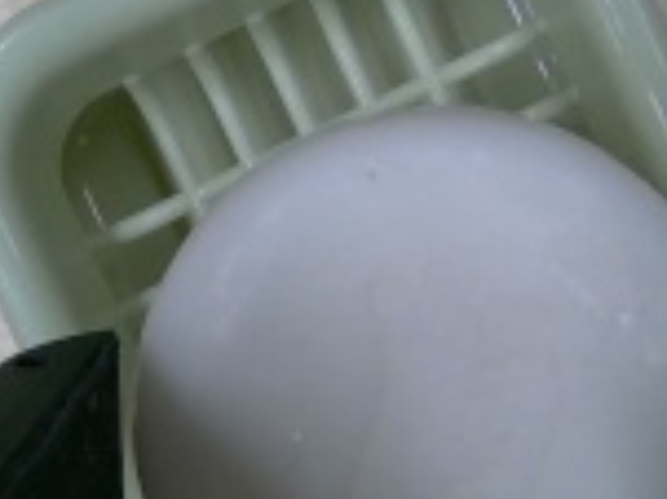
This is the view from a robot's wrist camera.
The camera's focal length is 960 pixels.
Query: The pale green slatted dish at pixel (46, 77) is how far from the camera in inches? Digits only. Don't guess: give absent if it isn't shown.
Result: 4.5
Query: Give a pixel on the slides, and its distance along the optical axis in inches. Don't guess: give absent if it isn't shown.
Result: absent
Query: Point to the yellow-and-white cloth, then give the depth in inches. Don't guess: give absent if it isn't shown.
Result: absent
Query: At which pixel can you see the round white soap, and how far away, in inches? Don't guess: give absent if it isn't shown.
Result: (443, 399), 3.0 in
